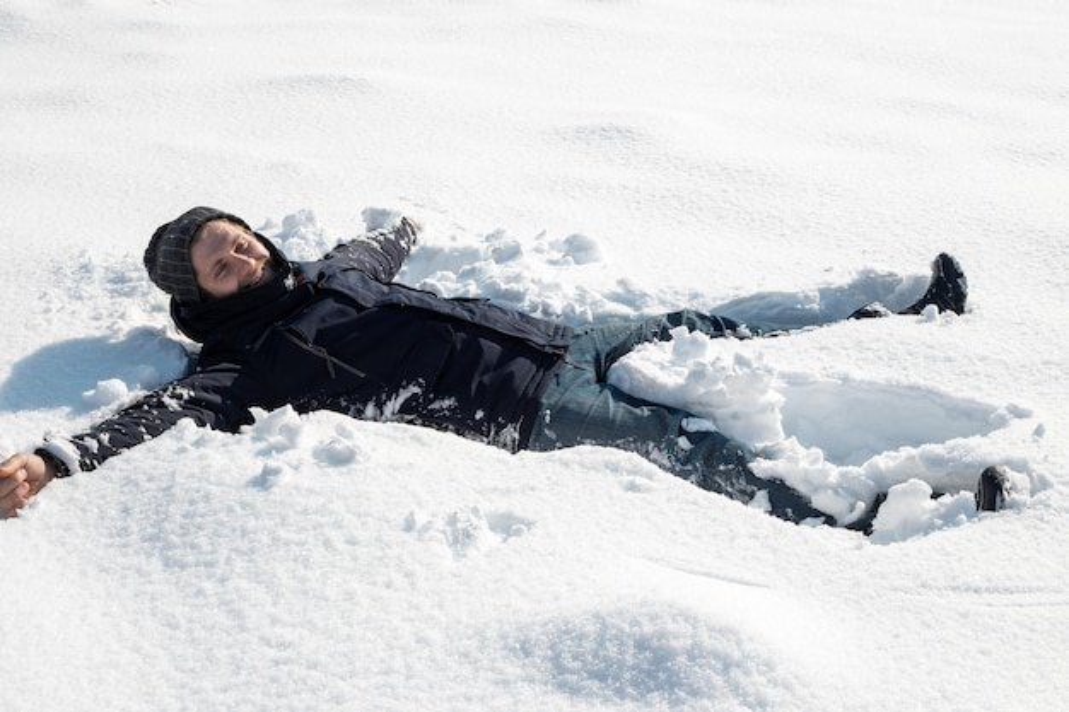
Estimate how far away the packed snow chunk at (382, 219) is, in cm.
302.7
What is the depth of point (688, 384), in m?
2.324
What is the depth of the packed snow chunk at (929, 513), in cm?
192.5
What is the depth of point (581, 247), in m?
2.994
